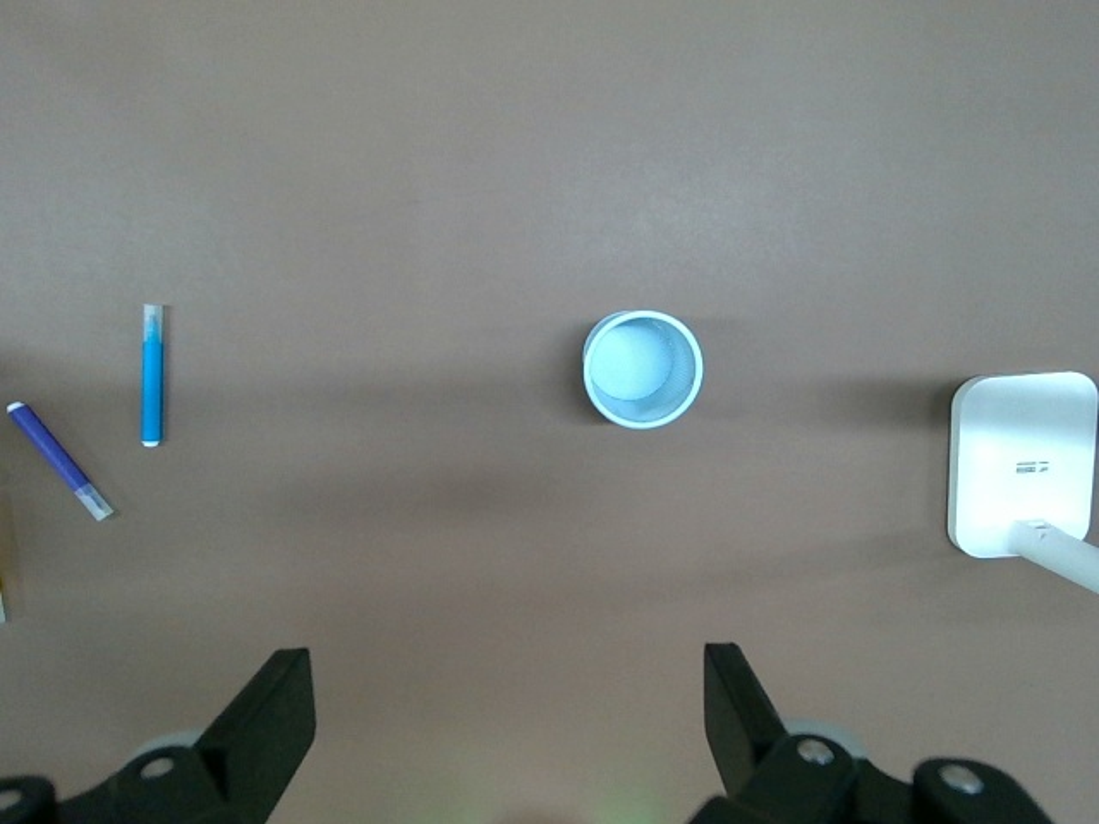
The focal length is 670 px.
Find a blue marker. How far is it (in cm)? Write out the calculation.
Position in the image: (21, 412)
Opposite edges: (13, 404), (107, 516)
Apparent span = √((107 − 13)² + (516 − 404)²) = 146 px
Real span ≈ 13.1 cm
Depth = focal length × real span ÷ apparent span = 670 × 13.1 ÷ 146 = 60.1 cm
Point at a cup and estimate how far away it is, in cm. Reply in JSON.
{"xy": [643, 359], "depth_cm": 58.6}
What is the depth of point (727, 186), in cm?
56.6
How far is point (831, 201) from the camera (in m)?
0.566
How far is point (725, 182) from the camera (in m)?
0.566
